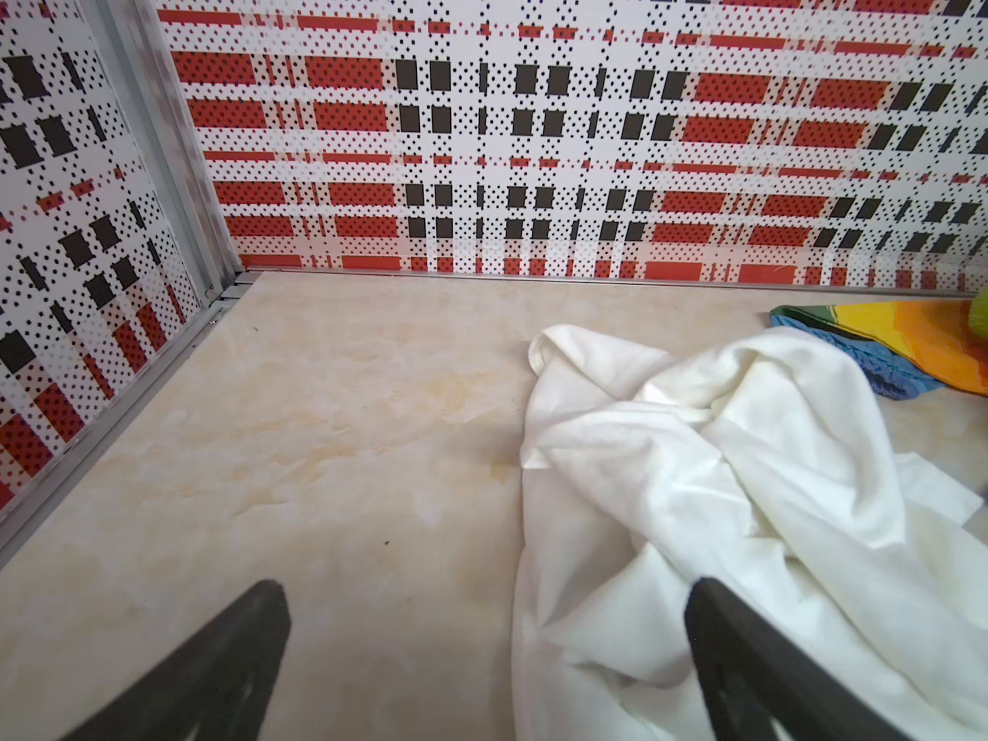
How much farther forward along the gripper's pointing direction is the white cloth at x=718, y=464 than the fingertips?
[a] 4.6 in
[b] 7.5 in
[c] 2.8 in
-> c
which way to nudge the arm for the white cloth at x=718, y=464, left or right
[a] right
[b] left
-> a
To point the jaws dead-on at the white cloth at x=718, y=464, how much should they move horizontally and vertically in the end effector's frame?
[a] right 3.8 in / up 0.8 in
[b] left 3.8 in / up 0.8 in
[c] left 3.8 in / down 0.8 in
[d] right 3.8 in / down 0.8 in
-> d
